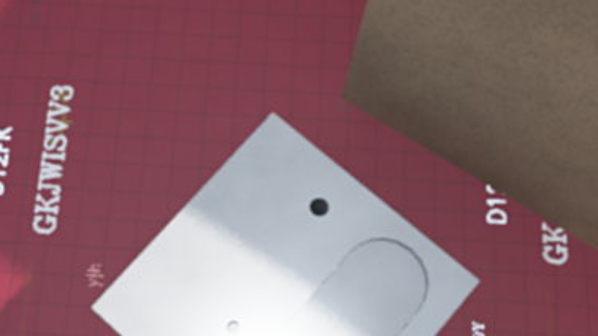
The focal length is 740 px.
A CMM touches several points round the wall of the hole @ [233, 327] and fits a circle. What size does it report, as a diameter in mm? 6 millimetres.
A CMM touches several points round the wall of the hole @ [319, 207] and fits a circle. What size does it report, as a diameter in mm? 8 millimetres.
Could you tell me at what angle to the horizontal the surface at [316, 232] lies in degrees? 0 degrees.
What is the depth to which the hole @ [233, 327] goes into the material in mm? 9 millimetres.
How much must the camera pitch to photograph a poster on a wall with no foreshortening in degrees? 72 degrees.
